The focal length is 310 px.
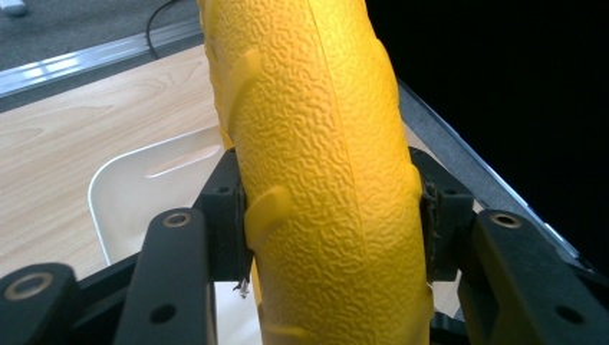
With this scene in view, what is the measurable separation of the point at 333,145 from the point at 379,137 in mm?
12

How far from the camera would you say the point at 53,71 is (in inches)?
43.39

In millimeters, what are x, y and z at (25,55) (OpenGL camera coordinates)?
(-984, 413, -1091)

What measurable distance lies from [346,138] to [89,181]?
1.371 ft

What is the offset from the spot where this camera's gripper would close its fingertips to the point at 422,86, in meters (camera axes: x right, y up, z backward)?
(0.565, 0.409, -1.390)

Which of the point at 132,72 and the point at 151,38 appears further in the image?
the point at 151,38

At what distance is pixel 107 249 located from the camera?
244 millimetres

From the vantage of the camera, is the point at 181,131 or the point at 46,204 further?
the point at 181,131

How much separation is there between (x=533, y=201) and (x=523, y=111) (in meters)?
0.39

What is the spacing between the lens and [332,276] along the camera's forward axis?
2.64 inches

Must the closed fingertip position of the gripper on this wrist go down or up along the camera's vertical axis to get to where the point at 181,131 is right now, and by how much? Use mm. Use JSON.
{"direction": "up", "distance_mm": 55}

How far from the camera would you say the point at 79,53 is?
3.808ft

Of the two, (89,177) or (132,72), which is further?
(132,72)

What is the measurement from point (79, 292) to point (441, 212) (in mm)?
83

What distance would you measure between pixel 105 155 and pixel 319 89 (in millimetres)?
423

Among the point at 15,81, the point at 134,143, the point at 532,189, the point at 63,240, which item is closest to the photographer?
the point at 63,240

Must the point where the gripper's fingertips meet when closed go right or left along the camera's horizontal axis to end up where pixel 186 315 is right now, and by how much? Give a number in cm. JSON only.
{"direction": "left", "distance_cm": 2.4}

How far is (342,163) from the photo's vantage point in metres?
0.07

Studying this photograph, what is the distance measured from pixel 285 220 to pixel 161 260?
27mm

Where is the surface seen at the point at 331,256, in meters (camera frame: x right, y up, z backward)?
(0.006, -0.018, -0.067)

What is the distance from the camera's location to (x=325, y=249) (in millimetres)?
68

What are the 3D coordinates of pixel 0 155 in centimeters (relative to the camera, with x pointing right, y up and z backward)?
(-35.8, 2.0, -36.5)

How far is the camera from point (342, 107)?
0.235 feet

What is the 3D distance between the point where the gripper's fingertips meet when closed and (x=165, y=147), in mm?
224

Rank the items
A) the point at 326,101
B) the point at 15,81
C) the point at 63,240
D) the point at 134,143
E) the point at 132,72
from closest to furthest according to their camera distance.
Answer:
the point at 326,101, the point at 63,240, the point at 134,143, the point at 132,72, the point at 15,81

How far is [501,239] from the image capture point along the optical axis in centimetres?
6.7

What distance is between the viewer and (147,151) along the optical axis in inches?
10.88
